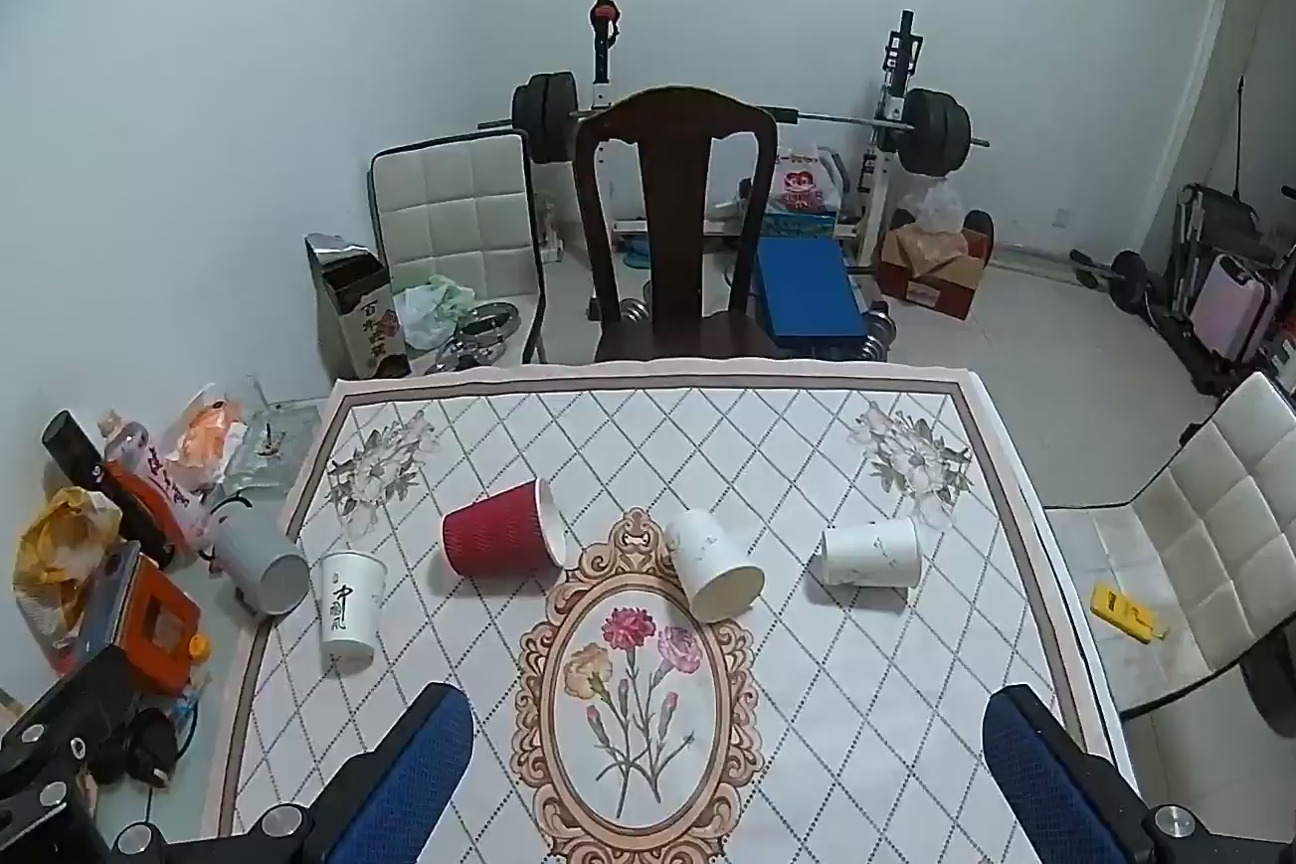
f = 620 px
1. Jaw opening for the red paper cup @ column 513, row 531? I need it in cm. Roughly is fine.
Approx. 7 centimeters
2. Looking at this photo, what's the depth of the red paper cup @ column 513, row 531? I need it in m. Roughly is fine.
Approx. 0.53 meters
